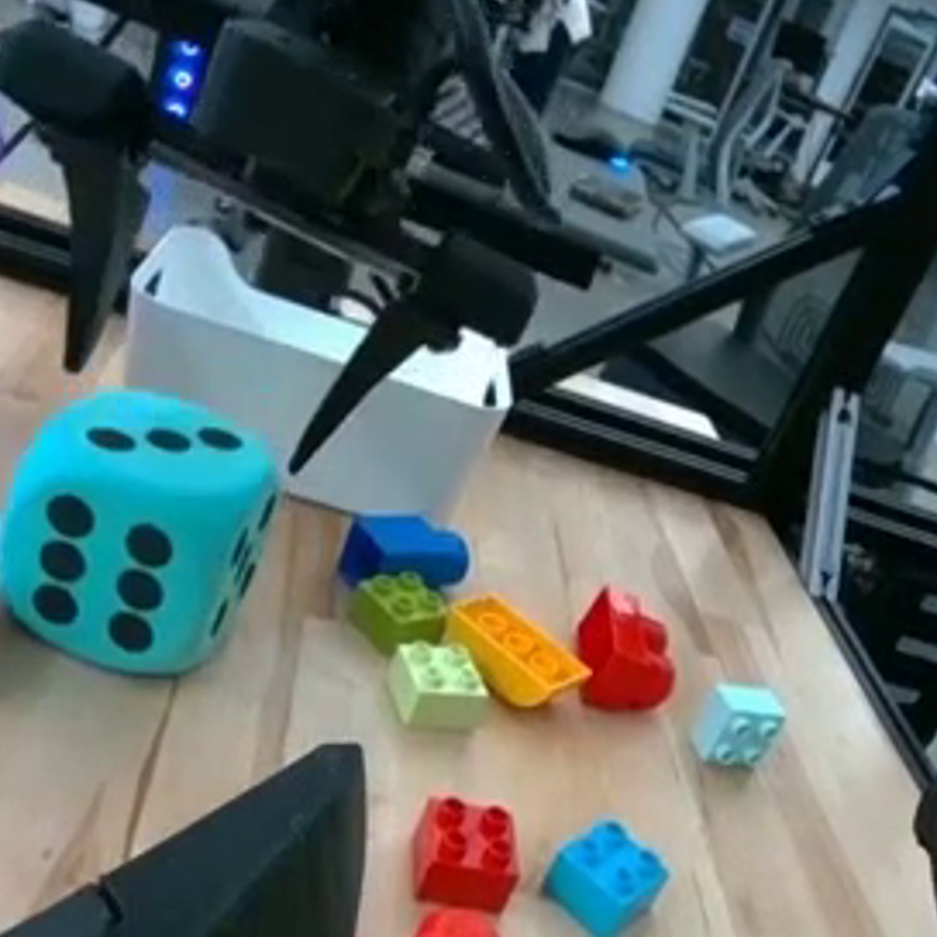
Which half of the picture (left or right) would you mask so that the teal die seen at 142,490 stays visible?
right
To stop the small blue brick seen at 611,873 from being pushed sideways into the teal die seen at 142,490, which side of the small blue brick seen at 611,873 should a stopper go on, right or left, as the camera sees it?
left
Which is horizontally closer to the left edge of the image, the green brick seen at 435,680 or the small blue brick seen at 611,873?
the green brick
